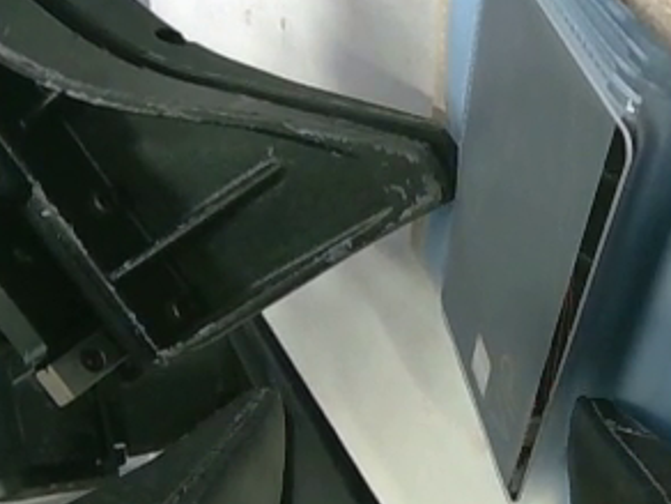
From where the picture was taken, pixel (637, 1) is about 126 mm away.
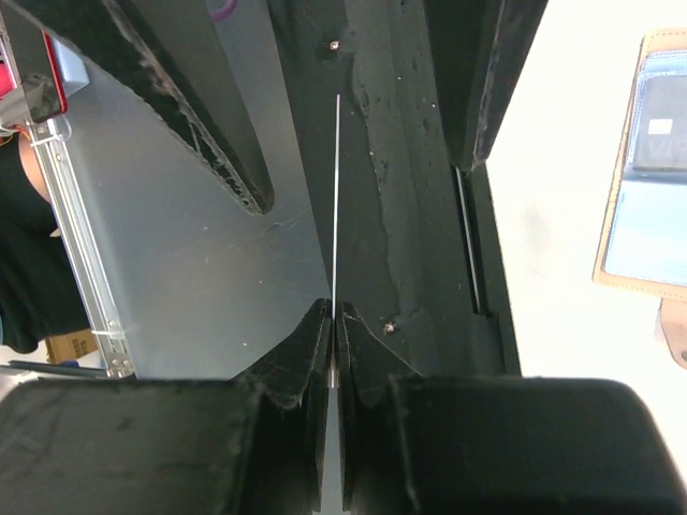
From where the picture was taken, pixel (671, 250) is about 260 mm away.
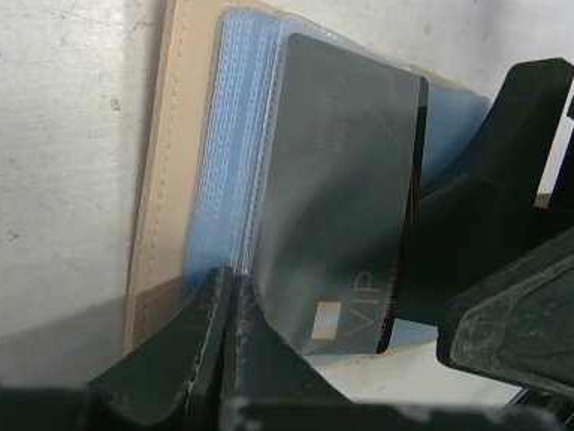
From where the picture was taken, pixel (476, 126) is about 222 mm away.
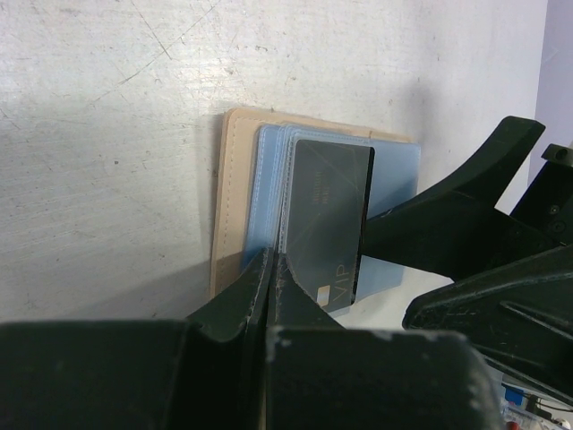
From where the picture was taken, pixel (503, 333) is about 133 mm away.
